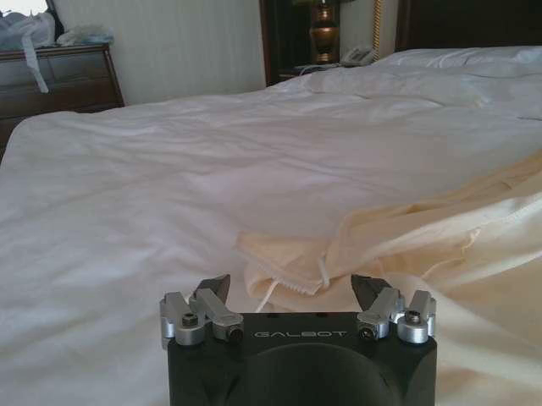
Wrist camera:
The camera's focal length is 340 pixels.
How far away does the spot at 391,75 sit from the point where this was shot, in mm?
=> ~1146 millimetres.
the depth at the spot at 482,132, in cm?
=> ~65.4 centimetres.
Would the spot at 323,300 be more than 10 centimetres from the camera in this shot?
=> Yep.
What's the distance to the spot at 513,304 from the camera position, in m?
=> ~0.237 metres.
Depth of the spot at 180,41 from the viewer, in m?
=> ~3.119 metres.
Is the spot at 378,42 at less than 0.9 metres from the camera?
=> Nope.
